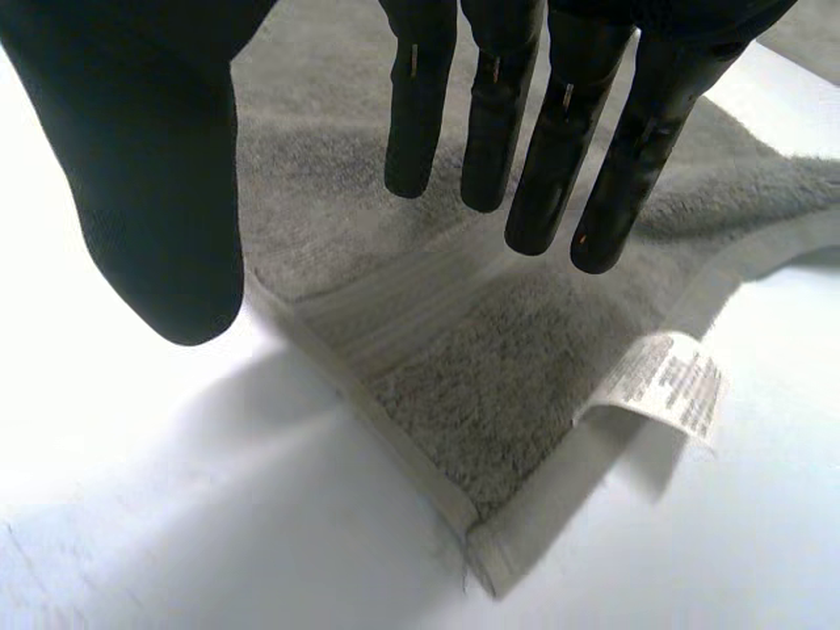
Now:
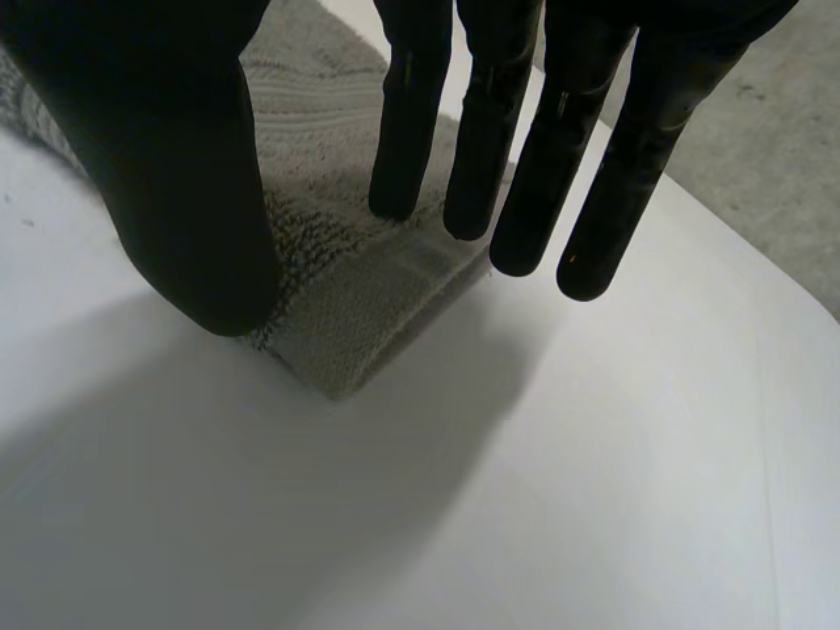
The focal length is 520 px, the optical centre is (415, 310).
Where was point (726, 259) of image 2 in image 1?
out of view
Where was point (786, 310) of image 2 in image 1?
out of view
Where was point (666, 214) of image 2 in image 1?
out of view
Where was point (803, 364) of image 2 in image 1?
out of view
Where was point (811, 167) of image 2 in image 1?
out of view
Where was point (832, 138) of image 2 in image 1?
out of view
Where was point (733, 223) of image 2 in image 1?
out of view
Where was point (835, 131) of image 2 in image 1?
out of view
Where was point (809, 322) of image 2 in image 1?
out of view
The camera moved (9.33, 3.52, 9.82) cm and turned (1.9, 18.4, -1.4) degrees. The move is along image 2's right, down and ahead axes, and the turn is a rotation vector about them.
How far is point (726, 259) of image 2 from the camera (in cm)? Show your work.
Same point in image 1: out of view, so can't triangulate
Depth ~ 47.1 cm
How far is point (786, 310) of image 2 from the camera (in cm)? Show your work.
Same point in image 1: out of view, so can't triangulate
Depth ~ 46.9 cm
